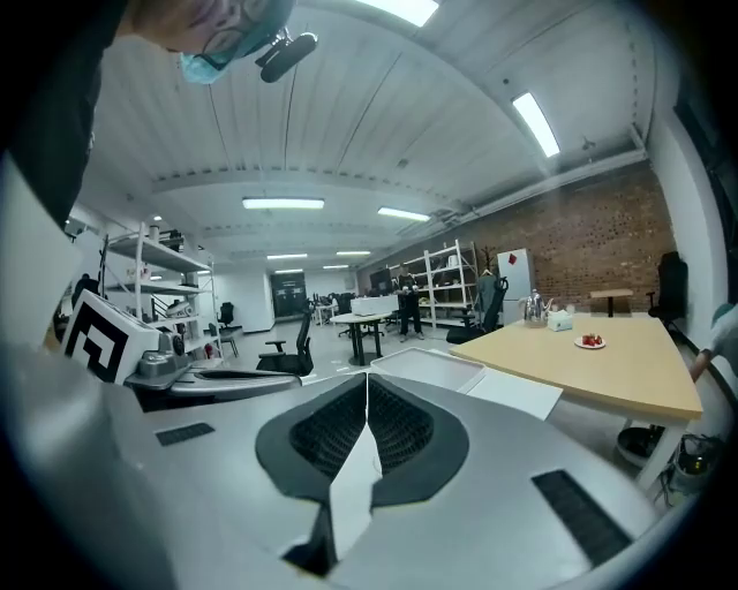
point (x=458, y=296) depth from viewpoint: 4.00 metres
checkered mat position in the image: checkered mat not visible
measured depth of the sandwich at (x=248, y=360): can't see any sandwich
